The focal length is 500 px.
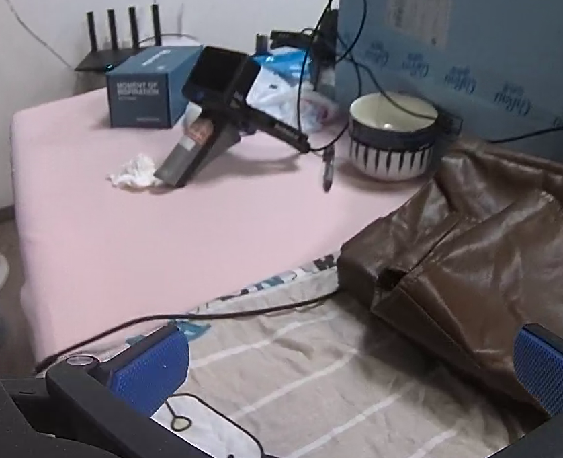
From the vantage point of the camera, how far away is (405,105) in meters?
0.642

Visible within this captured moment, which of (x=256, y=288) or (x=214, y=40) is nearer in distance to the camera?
(x=256, y=288)

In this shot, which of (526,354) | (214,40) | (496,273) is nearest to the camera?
(526,354)

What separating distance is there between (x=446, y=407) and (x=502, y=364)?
0.184 feet

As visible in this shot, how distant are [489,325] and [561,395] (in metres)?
0.224

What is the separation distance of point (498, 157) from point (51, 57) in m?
1.874

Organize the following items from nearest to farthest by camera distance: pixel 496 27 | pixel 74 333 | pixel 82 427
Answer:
pixel 82 427
pixel 74 333
pixel 496 27

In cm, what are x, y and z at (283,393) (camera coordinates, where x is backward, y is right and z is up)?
(-33.9, -0.1, -11.5)

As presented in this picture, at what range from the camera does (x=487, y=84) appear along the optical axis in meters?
0.542

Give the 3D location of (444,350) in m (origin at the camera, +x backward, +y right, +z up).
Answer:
(-0.313, 0.106, -0.082)

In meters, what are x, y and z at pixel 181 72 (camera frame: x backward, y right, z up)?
(-0.814, -0.175, 0.261)

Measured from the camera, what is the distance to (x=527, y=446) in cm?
6.4

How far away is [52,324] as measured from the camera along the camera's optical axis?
410 mm

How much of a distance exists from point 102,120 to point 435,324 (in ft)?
2.393

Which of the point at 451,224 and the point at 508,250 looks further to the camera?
the point at 451,224

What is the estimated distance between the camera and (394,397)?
33.1 cm

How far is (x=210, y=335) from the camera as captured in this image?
372 millimetres

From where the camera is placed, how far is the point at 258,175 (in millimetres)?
656

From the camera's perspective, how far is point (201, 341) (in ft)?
1.195

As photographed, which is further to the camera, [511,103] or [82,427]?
[511,103]

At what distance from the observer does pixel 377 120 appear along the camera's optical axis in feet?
2.038

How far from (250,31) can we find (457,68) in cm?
179.8

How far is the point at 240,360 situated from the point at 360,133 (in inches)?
14.12
